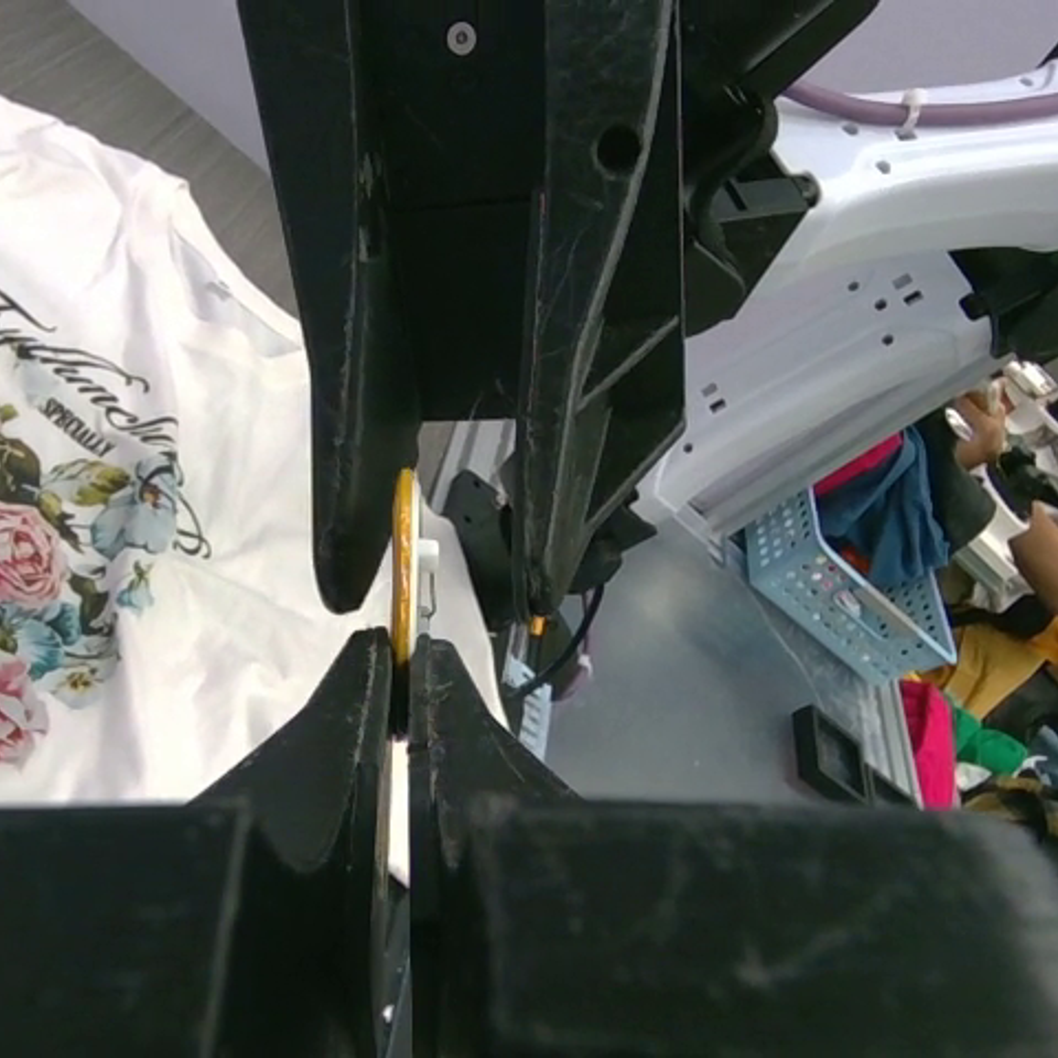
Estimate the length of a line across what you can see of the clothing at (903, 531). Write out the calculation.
True size ≈ 12.7 cm
Endpoints: (862, 474), (932, 570)
Size in the image = √((932 - 862)² + (570 - 474)²) = 119 px
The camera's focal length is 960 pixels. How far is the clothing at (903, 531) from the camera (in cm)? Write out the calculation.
Depth = focal length · true size / size in the image = 960 · 12.7 / 119 = 102.5 cm
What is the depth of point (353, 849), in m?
0.066
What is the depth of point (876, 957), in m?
0.031
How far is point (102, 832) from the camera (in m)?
0.033
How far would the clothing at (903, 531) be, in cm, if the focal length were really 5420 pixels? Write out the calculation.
Depth = focal length · true size / size in the image = 5420 · 12.7 / 119 = 578.4 cm
